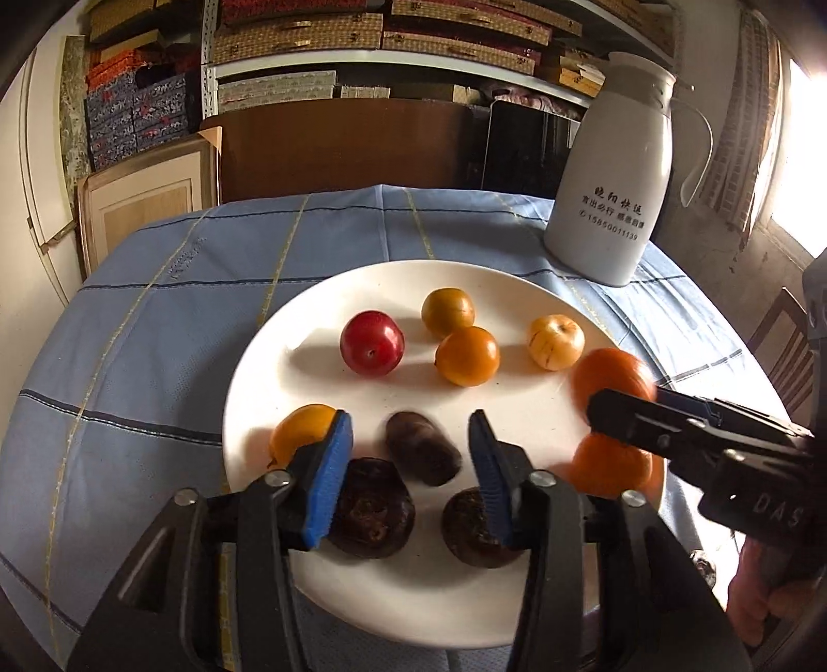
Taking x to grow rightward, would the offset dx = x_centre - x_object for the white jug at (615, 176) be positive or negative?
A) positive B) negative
B
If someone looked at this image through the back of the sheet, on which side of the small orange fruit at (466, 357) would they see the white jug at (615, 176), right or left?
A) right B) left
B
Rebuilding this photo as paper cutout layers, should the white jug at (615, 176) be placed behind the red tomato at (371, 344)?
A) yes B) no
A
